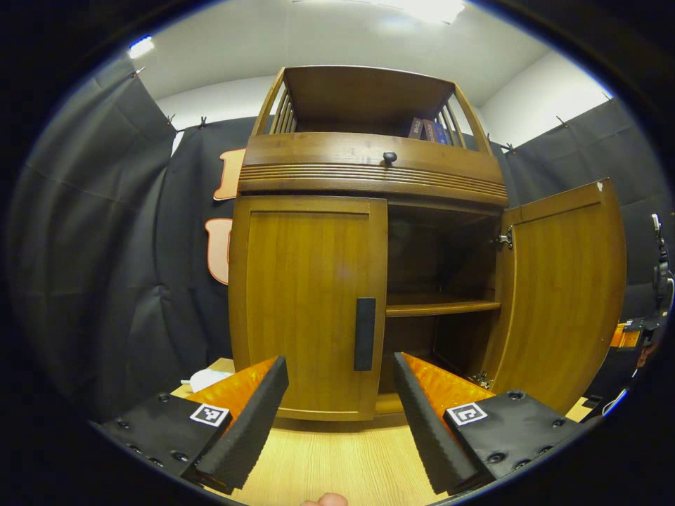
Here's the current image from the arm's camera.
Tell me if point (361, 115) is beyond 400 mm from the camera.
Yes
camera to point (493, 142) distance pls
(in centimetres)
Approx. 106.2 cm
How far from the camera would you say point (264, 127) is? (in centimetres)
Approx. 46.3 cm
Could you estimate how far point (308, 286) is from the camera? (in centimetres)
Approx. 37.4 cm
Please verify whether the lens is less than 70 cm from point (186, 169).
No
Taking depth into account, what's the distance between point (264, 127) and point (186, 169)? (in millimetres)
Approx. 796 mm
